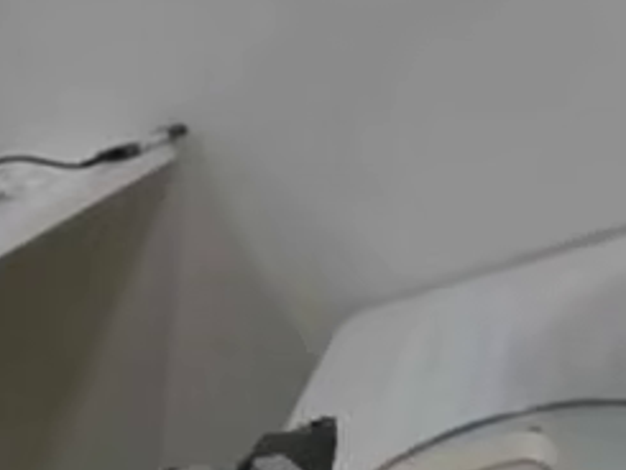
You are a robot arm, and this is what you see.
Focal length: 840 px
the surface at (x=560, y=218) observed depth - 73.6 centimeters.
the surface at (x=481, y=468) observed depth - 35.9 centimeters.
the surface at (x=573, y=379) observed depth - 52.1 centimeters.
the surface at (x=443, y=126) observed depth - 73.9 centimeters.
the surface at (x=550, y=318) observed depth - 62.3 centimeters.
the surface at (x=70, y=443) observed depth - 95.0 centimeters.
